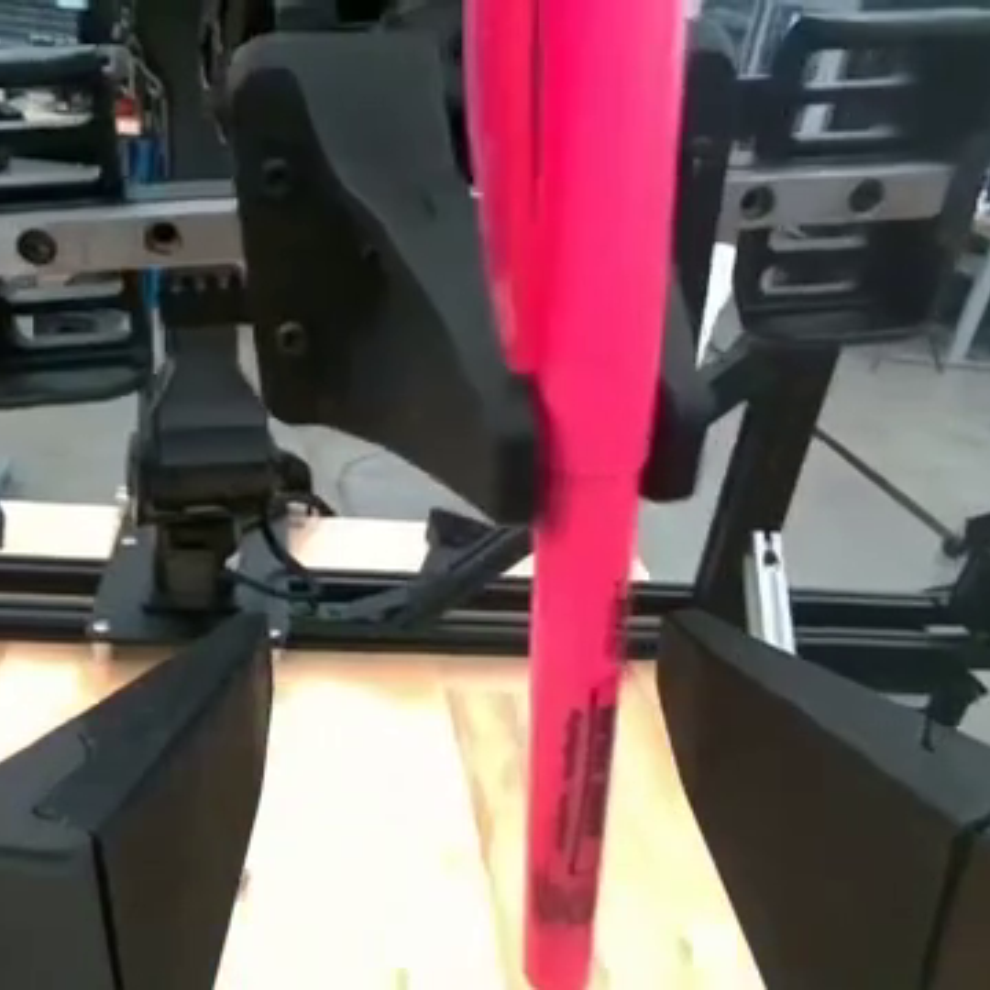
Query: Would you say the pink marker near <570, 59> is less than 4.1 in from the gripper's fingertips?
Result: Yes.
